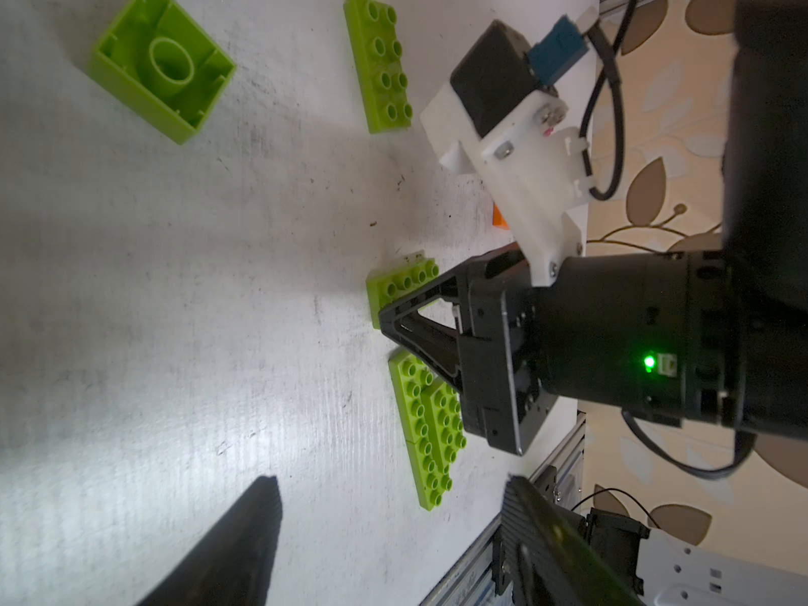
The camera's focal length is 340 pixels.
Along the gripper's pointing direction, the small green square brick at (160, 68) lies ahead of the fingertips by 3 in.
The small green square brick at (160, 68) lies to the gripper's left.
